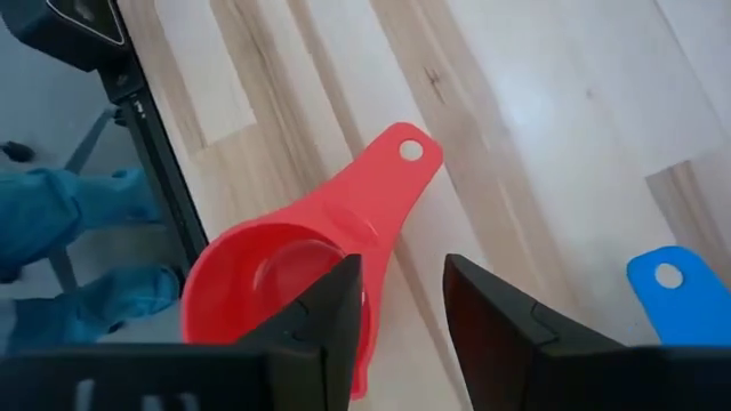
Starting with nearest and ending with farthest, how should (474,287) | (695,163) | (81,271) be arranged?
1. (474,287)
2. (695,163)
3. (81,271)

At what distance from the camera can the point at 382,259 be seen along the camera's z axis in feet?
0.499

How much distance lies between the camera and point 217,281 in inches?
6.54

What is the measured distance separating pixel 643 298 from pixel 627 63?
11.7 cm

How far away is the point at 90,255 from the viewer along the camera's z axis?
949mm

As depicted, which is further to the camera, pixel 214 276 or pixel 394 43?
pixel 394 43

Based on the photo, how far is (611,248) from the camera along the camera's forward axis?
0.187 meters

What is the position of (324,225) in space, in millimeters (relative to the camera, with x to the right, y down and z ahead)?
(-19, 8, 153)

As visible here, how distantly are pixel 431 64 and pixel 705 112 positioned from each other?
137mm

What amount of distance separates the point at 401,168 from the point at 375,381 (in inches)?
4.87

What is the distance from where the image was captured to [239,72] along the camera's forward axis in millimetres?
217

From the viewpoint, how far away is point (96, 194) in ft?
2.000

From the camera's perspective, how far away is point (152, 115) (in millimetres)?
223

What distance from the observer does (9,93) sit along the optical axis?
3.465 ft

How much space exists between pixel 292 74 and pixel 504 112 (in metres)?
0.119

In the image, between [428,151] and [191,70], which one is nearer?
[428,151]

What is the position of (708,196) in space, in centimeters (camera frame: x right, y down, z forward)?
(16.7, -0.4, 18.1)

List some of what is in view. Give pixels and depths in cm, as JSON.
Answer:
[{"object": "red cup", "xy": [296, 268], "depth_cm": 19.5}]
